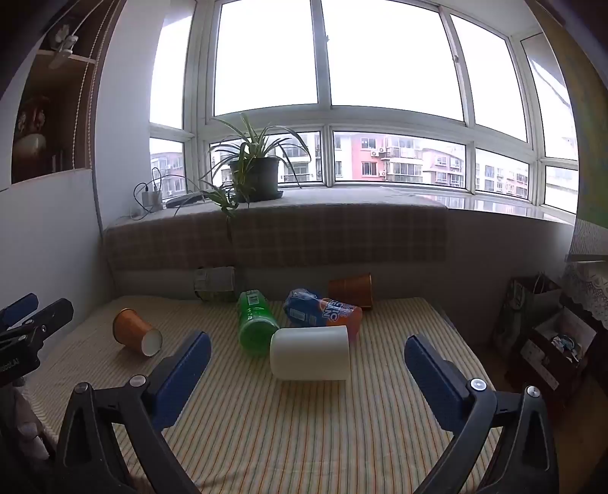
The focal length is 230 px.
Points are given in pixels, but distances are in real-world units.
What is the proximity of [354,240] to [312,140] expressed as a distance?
899 millimetres

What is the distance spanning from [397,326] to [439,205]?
29.5 cm

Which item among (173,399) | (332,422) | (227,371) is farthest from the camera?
(227,371)

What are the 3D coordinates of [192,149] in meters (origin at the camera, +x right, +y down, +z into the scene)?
(-0.639, -0.637, 1.084)

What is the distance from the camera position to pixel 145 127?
0.637 meters

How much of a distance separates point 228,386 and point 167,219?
42.1 centimetres

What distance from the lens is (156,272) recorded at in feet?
1.773

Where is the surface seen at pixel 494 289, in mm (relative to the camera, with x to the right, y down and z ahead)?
(571, 79, 539)

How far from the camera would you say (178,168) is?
104.5 centimetres

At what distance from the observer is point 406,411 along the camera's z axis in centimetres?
22.7

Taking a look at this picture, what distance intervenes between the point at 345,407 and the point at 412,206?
41.8cm

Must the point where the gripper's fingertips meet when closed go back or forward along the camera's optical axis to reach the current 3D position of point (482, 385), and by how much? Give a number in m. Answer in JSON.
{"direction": "back", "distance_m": 0.074}

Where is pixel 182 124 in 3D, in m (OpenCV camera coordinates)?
(-0.687, -0.771, 0.992)

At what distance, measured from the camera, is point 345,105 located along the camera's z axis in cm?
105.9

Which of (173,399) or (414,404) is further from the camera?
(414,404)

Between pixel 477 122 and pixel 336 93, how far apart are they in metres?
0.954

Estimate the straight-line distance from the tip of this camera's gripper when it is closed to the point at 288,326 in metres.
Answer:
0.294

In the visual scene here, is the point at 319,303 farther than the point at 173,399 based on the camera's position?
Yes

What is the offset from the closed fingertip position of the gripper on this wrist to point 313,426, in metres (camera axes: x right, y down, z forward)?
(0.007, 0.152, 0.093)

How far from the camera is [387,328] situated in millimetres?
389

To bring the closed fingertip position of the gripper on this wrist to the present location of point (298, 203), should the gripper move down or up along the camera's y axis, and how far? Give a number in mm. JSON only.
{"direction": "up", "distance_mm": 166}

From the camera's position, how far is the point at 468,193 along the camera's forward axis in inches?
46.49

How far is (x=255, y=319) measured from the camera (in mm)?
328

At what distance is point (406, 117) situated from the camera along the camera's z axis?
41.03 inches

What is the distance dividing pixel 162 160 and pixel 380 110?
115.9 cm

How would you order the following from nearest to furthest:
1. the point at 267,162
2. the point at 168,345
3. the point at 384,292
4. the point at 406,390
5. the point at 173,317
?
the point at 406,390 < the point at 168,345 < the point at 173,317 < the point at 384,292 < the point at 267,162

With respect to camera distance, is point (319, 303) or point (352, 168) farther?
point (352, 168)
